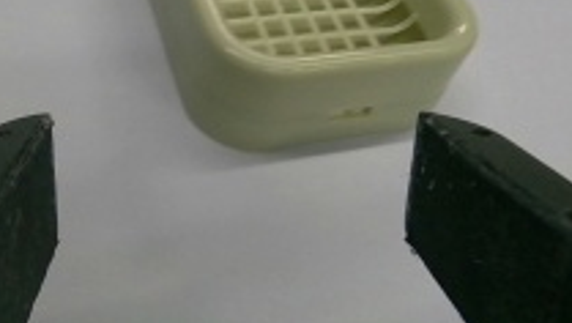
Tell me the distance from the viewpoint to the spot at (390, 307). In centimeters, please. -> 16.5cm
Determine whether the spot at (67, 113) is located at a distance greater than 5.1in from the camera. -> Yep
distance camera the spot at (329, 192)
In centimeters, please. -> 18.0cm
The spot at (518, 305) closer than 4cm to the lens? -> Nope
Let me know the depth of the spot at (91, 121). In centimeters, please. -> 17.0cm
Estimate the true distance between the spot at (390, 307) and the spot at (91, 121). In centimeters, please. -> 9.7cm
